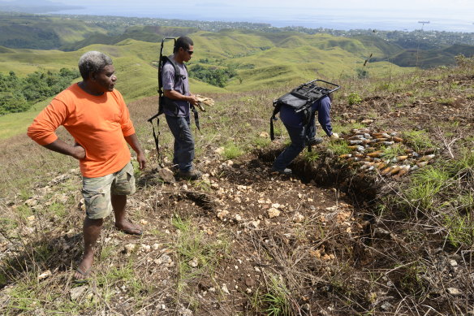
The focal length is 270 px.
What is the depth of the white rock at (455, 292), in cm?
223.6
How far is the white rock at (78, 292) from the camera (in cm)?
259.3
